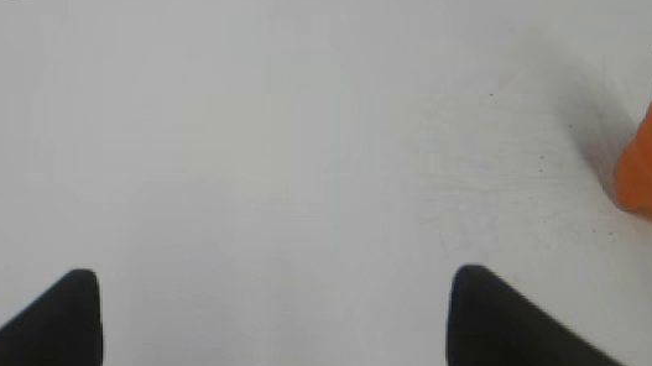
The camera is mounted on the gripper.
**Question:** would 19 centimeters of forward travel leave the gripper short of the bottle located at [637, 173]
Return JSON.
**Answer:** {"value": true}

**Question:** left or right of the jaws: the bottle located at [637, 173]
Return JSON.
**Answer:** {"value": "right"}

